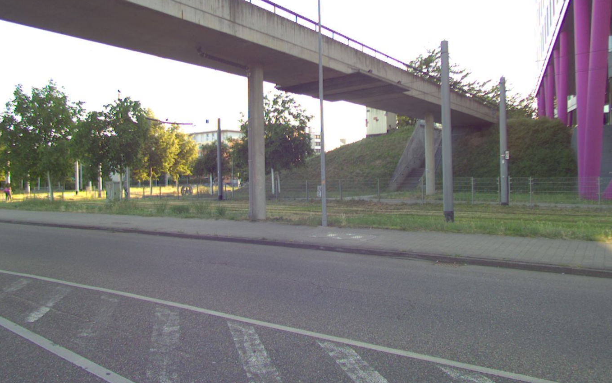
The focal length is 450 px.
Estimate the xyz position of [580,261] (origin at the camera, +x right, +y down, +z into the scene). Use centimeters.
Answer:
(487, 121, 855)

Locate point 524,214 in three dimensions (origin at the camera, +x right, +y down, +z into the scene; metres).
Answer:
(9.41, 0.93, 20.45)

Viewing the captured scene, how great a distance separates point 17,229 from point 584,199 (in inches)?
1079

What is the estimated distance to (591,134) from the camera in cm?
2408

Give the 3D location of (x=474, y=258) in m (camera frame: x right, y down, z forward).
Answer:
(3.23, 1.24, 9.06)

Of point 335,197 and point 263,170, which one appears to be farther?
point 335,197

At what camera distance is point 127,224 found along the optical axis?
1633 cm

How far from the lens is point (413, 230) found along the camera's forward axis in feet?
43.1

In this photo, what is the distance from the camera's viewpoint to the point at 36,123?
2610 cm

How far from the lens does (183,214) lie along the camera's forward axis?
1864 centimetres

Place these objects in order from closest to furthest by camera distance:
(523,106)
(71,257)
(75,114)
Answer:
(71,257) < (75,114) < (523,106)

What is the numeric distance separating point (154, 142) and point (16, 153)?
986 inches

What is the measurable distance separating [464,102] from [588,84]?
788 centimetres

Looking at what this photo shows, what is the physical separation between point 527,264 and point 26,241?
1214 centimetres

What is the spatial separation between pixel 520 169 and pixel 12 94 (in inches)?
1365

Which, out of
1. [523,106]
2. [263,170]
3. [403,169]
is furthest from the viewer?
[523,106]

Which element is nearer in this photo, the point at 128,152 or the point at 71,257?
the point at 71,257

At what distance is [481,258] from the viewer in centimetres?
898

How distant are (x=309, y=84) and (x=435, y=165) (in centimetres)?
1474

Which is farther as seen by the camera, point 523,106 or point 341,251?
point 523,106

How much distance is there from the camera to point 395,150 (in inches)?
1677

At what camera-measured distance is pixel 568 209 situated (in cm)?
2108

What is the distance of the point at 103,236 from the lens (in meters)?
13.3
